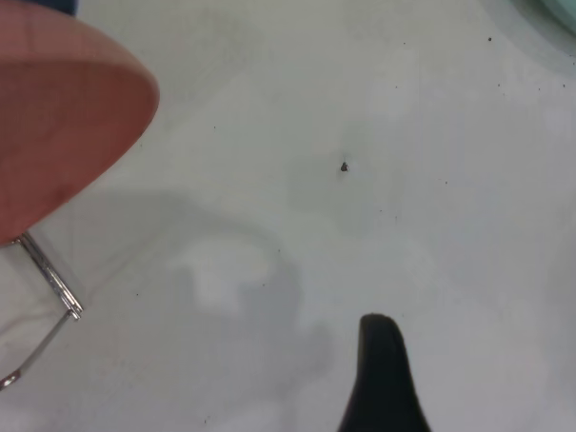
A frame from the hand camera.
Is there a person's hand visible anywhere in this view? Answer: No, none is visible.
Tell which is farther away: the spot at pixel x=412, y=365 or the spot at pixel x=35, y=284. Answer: spot at pixel x=412, y=365
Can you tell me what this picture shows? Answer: A pale, speckled surface is seen from above, with a smooth reddish object and a thin metal piece at the left, a bit of mint green at the top right corner, and a dark gripper-like finger at the bottom.
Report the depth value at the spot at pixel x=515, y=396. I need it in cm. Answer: 33.1
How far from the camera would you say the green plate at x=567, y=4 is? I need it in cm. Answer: 34.7
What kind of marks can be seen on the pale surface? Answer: It is dotted with small dark specks and a few faint scuffs.
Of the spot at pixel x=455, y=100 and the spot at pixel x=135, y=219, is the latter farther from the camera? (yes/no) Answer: no
